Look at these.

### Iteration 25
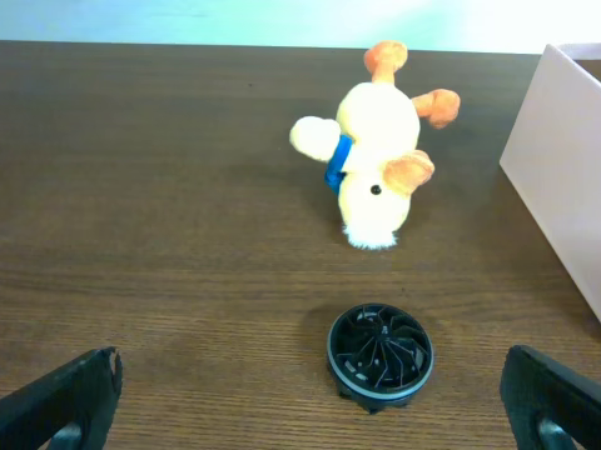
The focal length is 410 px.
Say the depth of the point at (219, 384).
20.9 cm
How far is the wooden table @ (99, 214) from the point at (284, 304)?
16.2 cm
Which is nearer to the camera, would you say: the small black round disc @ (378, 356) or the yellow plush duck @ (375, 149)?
The small black round disc
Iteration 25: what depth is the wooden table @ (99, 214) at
30.5 cm
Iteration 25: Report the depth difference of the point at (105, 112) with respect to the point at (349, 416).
22.3 cm

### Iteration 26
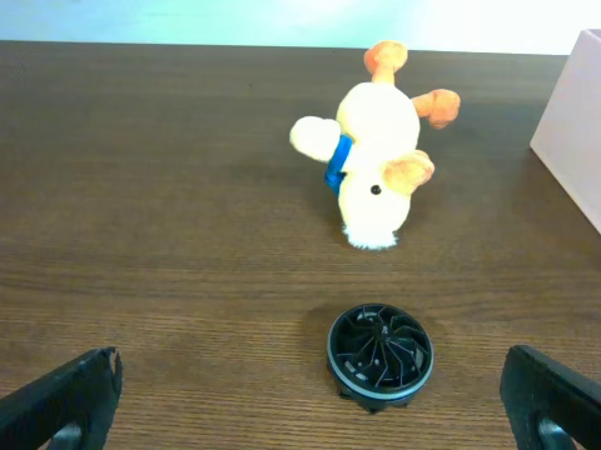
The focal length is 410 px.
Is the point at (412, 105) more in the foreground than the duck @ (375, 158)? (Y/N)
N

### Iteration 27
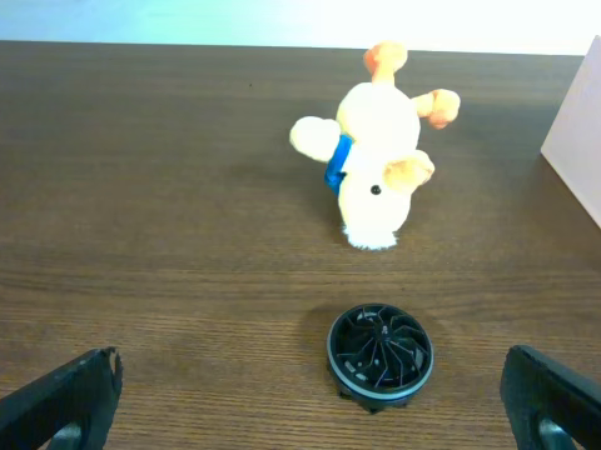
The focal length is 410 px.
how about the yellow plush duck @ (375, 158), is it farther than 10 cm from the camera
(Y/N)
Y
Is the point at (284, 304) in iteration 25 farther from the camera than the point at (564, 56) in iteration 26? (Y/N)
N

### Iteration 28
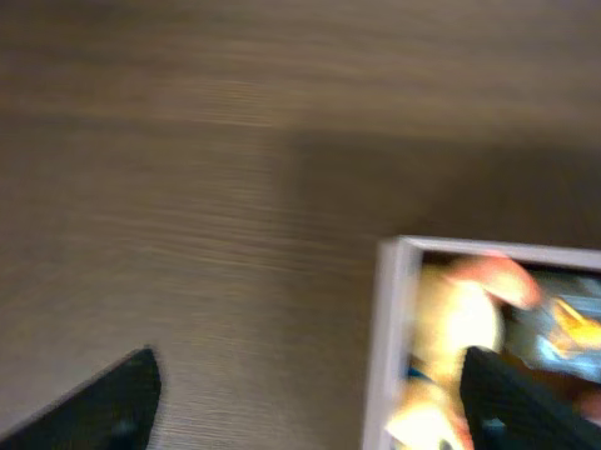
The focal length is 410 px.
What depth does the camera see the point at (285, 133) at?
30.4 cm
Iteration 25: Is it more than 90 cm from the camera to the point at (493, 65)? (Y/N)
N
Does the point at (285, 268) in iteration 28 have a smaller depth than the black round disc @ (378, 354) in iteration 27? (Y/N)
N
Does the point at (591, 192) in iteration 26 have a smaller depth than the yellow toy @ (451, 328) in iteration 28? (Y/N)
N
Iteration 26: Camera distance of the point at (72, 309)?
24.4 cm
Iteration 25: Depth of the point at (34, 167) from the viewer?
34.8 cm
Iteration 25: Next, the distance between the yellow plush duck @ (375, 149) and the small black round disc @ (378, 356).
13.6 cm
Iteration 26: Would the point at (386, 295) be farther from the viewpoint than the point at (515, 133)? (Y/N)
N
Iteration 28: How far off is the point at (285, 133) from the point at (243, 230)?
7.8 cm
